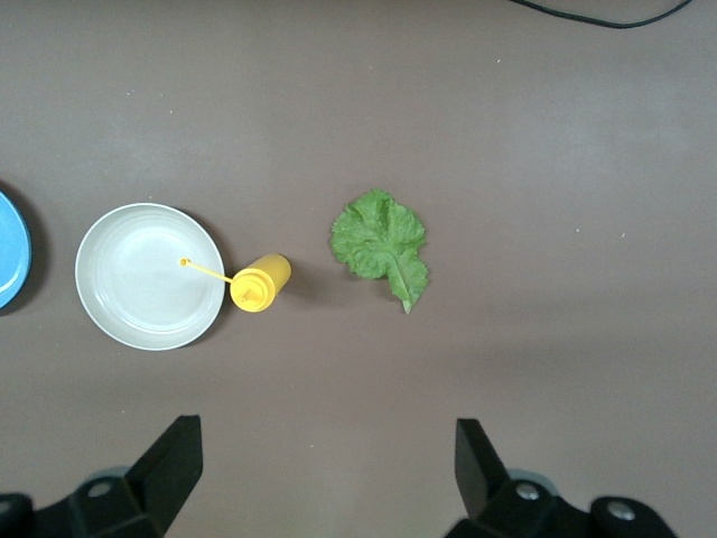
The estimated depth of pixel [530, 206] from the camera is 58cm.
Along the camera's viewing axis, pixel [270, 75] is 56cm out.
In camera coordinates, pixel [384, 26] has a depth of 55cm.
Comparing pixel [618, 509] with pixel [254, 110], the object at greater depth is pixel [254, 110].
The picture puts pixel [185, 96] at a depth of 56cm.
The vector from pixel [530, 206] to pixel [384, 26] has a length of 30cm.
